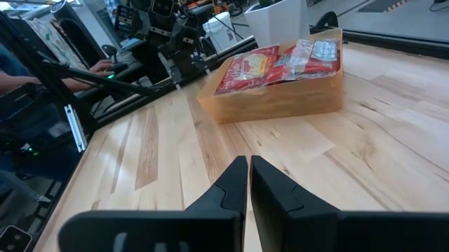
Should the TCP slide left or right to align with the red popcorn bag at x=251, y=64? right
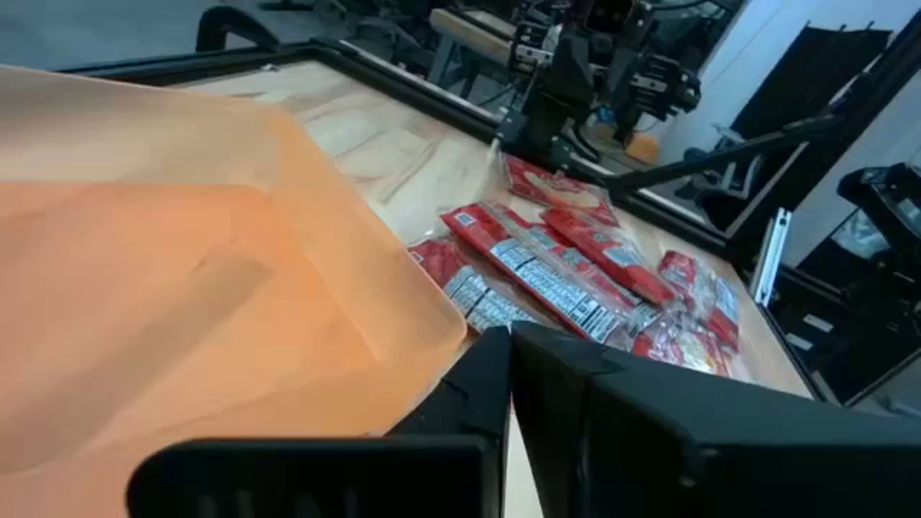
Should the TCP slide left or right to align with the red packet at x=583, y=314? right
